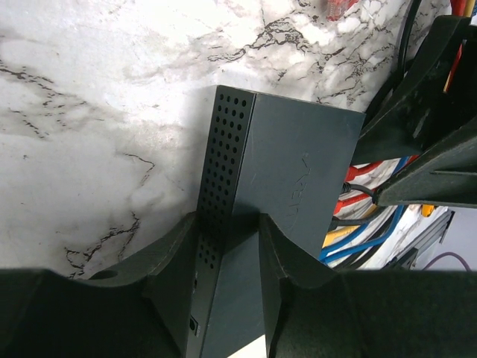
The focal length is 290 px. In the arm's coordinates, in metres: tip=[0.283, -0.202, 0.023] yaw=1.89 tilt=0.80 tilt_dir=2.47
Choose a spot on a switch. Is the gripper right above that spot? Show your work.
Switch: pixel (299, 157)
Where the gripper would land: (227, 219)
Gap right in the picture: about 0.039 m
Gap up in the picture: about 0.027 m
Picture right, in the arm's axes = (cos(yaw), sin(yaw)) = (cos(1.89), sin(1.89)) = (-0.314, 0.949)
Picture up, in the arm's axes = (-sin(yaw), cos(yaw)) = (-0.949, -0.314)
Move = gap right * picture right + gap up * picture up = 0.039 * (-0.314, 0.949) + 0.027 * (-0.949, -0.314) = (-0.038, 0.029) m
Goal = tip + move = (0.283, -0.202) + (-0.038, 0.029) = (0.245, -0.173) m
Length of the move = sqrt((-0.038)^2 + 0.029^2) = 0.048 m
Lined up (within 0.02 m)? 0.048 >= 0.02, so no
